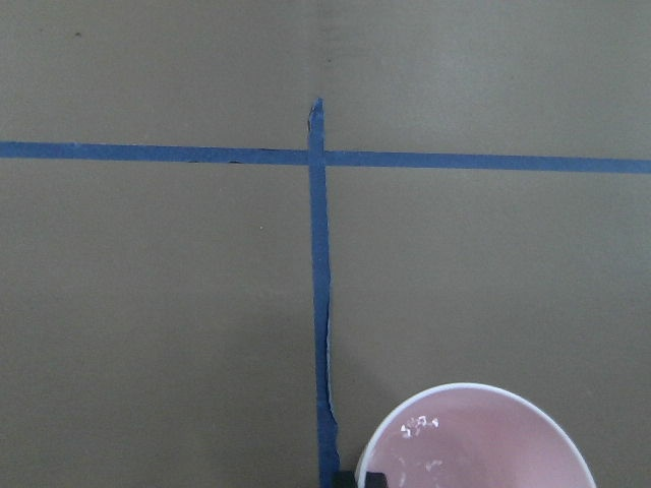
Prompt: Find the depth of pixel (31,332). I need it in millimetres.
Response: 230 millimetres

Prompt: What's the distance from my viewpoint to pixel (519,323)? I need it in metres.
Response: 0.262 metres

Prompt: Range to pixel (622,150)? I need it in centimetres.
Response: 30.8 centimetres

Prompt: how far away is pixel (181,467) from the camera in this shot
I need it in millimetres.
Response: 220 millimetres

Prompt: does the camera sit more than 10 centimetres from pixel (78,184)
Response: yes

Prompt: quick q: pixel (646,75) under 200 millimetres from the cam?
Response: no

